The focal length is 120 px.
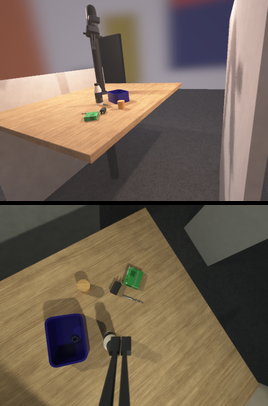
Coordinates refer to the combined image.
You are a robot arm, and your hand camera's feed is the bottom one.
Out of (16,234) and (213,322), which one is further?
(16,234)

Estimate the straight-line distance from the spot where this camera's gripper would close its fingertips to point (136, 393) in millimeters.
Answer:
434

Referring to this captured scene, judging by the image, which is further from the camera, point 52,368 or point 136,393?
point 136,393

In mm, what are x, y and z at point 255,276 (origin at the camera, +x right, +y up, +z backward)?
(1807, 428, -1842)

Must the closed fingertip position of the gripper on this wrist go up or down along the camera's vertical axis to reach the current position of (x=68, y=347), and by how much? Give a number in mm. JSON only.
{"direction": "down", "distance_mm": 104}

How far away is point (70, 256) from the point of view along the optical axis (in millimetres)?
433

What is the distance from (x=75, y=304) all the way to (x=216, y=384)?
665 mm

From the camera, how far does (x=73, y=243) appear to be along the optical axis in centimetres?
102.2

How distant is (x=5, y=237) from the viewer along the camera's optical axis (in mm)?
650

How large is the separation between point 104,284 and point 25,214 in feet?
1.92

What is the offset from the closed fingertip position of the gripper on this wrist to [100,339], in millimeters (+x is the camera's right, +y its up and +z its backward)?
(-104, -87, -309)

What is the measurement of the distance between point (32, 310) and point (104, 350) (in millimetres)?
262

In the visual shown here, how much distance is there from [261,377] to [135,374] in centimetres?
229.1

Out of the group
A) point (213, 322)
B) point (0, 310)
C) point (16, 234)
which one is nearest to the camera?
point (0, 310)

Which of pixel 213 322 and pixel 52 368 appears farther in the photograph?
pixel 213 322

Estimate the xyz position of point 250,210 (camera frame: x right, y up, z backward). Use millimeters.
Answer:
(960, 784, -1028)

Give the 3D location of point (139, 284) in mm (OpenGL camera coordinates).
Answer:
(23, 83, -487)

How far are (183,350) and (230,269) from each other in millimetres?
1806

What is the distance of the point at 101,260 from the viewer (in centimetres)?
45.9

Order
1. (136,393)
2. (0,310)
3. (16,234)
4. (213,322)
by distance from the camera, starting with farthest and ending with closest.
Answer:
(16,234) > (213,322) > (136,393) > (0,310)

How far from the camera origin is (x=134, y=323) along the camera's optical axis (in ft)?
1.54

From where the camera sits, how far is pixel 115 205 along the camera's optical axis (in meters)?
1.39

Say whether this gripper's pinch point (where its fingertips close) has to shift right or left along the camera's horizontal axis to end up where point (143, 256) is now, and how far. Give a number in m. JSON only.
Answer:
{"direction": "right", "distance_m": 0.051}

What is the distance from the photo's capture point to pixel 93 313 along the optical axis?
438 millimetres

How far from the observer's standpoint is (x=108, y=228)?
1.554 feet

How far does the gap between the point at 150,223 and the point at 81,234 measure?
0.72 m

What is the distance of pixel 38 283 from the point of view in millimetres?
404
